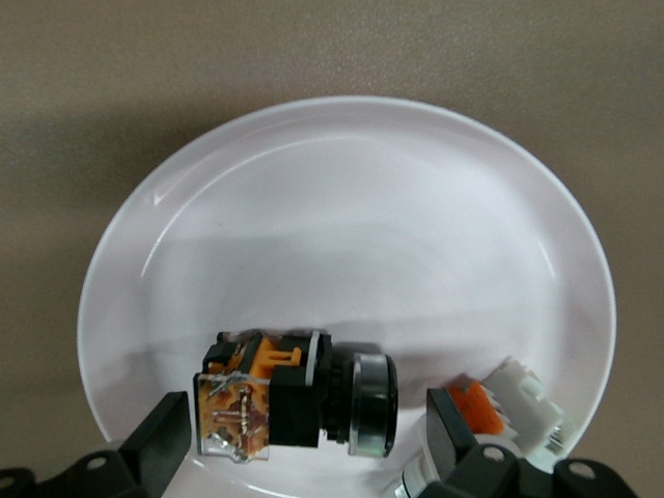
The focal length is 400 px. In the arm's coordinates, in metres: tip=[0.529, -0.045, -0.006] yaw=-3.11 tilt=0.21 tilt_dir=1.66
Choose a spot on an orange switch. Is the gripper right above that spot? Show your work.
Orange switch: at (296, 391)
Spot straight below the gripper: (307, 396)
Error right in the picture: about -0.001 m
Error up in the picture: about 0.026 m
Picture right, in the arm's axes = (cos(yaw), sin(yaw)) = (cos(-3.11), sin(-3.11)) = (-1.000, -0.032)
Picture up, in the arm's axes = (-sin(yaw), cos(yaw)) = (0.032, -1.000)
Move = error right * picture right + error up * picture up = -0.001 * (-1.000, -0.032) + 0.026 * (0.032, -1.000) = (0.002, -0.026) m
Goal = tip + move = (0.529, -0.045) + (0.002, -0.026) = (0.531, -0.071) m
Length of the move = sqrt(0.002^2 + (-0.026)^2) = 0.026 m
Lined up (within 0.02 m)? 0.026 >= 0.02, so no
